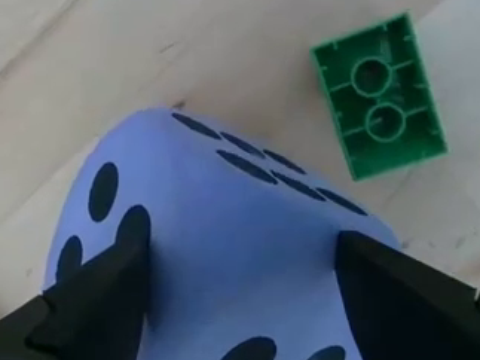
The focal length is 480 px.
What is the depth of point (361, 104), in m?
0.160
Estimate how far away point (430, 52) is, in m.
0.168
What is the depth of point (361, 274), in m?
0.091
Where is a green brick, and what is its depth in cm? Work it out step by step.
Location: (379, 95)
Endpoints: (332, 112), (427, 83)
Size in the image = sqrt((427 - 332)**2 + (112 - 83)**2) = 99 px
Physical size ~ 3.0 cm
Distance = focal length * physical size / size in the image = 480 * 3.0 / 99 = 14.5 cm
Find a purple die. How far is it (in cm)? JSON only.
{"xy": [213, 270], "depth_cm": 9.7}
